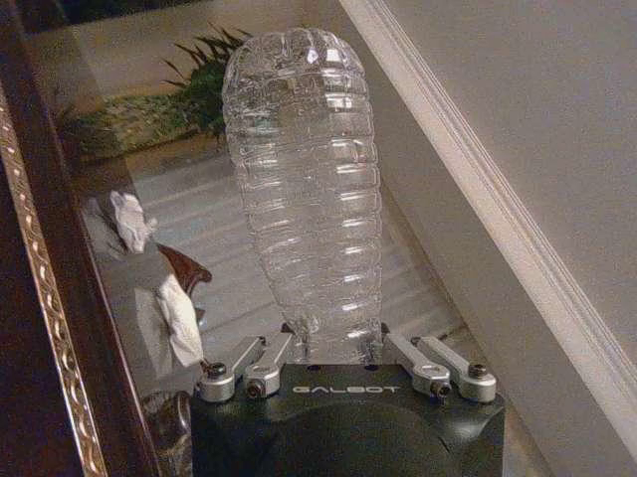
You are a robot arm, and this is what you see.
Prompt: I need to know which of the spot at (54, 442) and the spot at (207, 170) is farther from the camera.
Response: the spot at (207, 170)

Prompt: How far would I have to move to get from the spot at (89, 449) to the spot at (227, 337) in a straight line? No need to be exact.
Response: around 2.4 metres

Prompt: How far would I have to move to get from the spot at (431, 78) to the spot at (603, 358) in a straight line? No need to be exact.
Response: around 1.7 metres

Prompt: How far into the scene is the spot at (384, 63), counting from the camera? No need to be exact.
Response: around 2.3 metres

Prompt: I'm trying to figure out if the spot at (431, 78) or the spot at (603, 358) is closer to the camera. Which?
Response: the spot at (603, 358)

Prompt: How far does the camera sit from the spot at (227, 337)? No need to be exact.
Response: around 2.5 metres

Prompt: Does the spot at (89, 449) fall at a range of less than 0.46 metres from the camera? (Y/N)
Response: Y

Prompt: Estimate the true distance between the spot at (54, 442) and the spot at (207, 170). No need to be exact.
Response: around 2.9 metres

